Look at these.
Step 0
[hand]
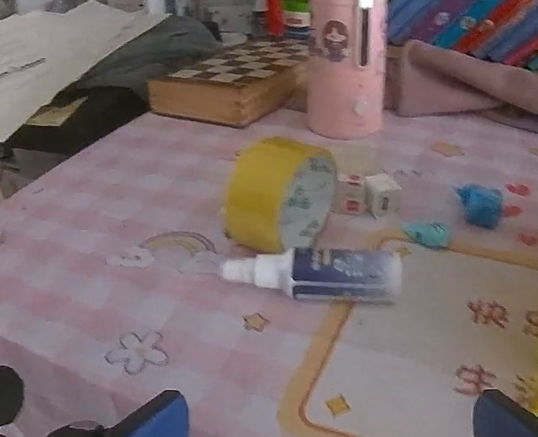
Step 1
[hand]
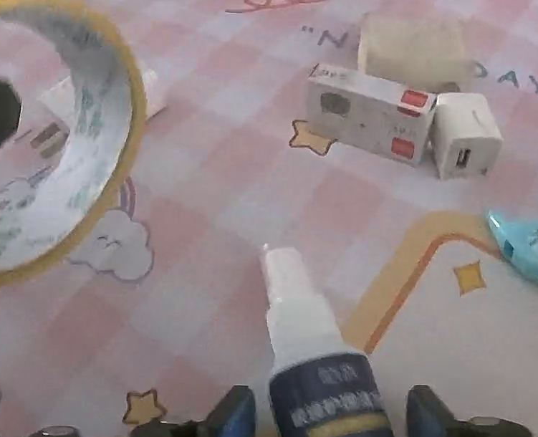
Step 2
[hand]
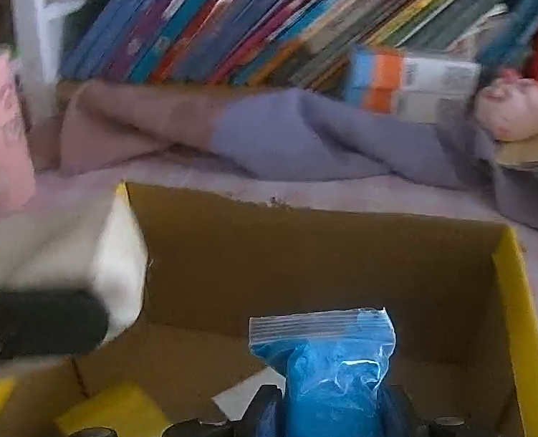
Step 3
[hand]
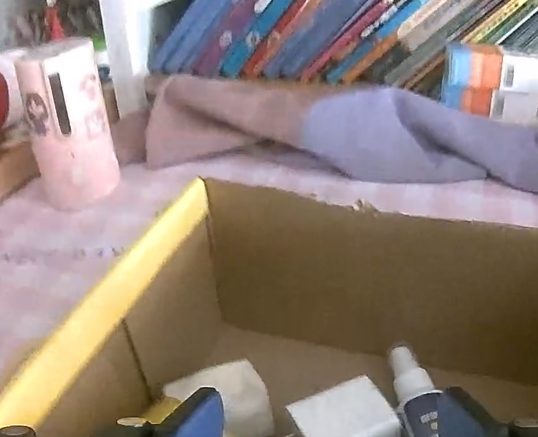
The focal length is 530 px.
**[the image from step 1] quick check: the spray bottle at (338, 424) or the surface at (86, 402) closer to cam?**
The spray bottle at (338, 424)

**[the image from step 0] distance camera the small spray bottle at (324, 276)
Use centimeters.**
33.8cm

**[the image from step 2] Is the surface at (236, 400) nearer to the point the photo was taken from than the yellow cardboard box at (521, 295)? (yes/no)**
No

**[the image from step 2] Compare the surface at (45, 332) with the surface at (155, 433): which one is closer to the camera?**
The surface at (45, 332)

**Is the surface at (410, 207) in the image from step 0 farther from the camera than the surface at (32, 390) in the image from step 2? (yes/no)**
Yes

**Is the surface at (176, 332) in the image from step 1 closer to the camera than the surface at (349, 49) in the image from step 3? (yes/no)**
Yes

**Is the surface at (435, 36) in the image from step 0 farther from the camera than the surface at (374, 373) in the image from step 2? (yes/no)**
Yes

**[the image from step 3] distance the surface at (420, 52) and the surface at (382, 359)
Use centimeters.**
42.2cm

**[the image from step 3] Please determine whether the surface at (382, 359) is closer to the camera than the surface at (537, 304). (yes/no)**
No

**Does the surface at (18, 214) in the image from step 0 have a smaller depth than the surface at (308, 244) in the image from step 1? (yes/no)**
No

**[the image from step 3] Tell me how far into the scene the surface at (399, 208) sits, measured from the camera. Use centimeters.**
49.2cm

